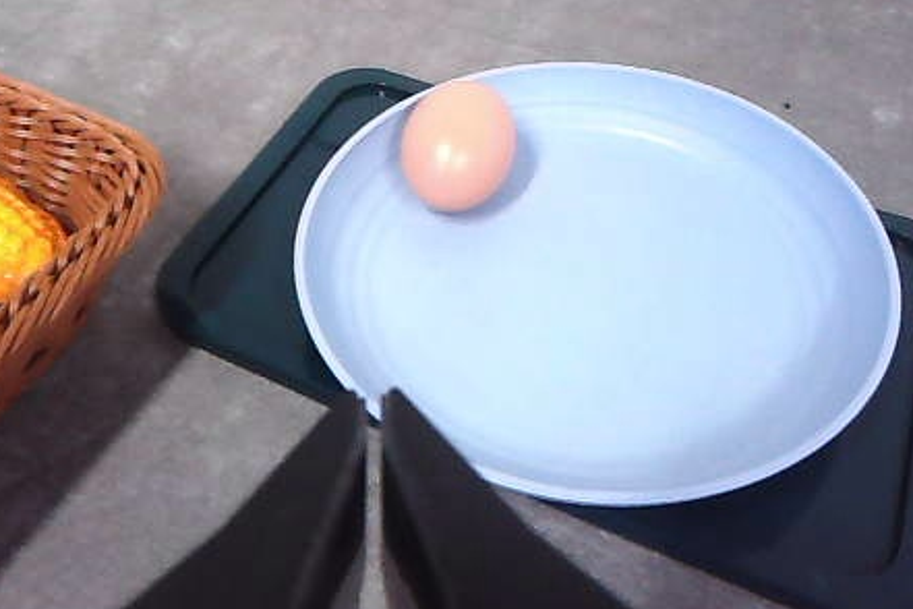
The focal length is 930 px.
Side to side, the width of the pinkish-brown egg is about 0.04 metres.
